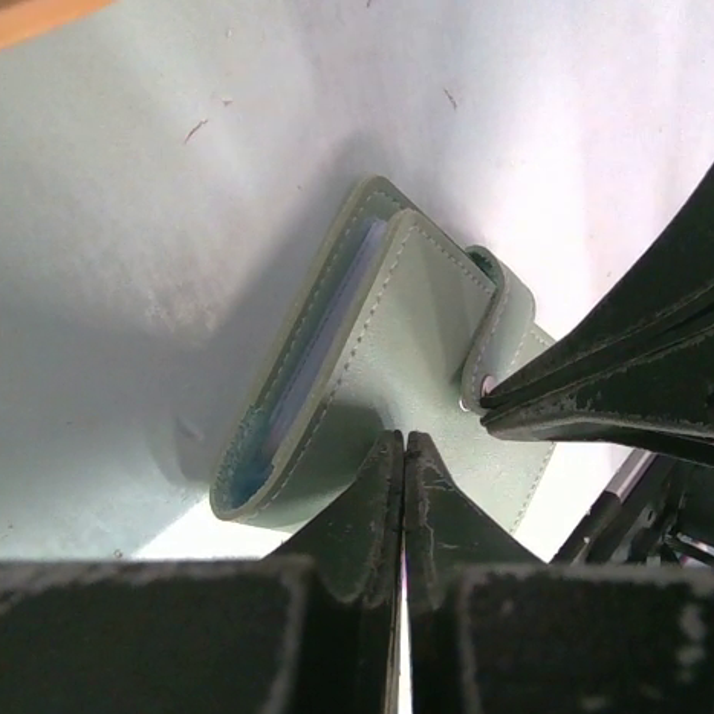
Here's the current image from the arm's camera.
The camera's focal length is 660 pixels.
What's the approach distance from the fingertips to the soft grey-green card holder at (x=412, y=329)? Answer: 0.016 metres.
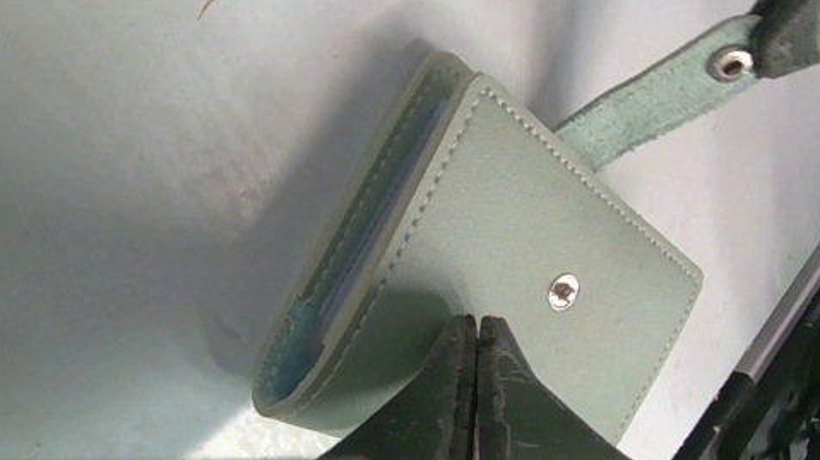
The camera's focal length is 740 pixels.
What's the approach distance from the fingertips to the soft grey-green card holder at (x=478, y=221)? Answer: 0.013 metres.
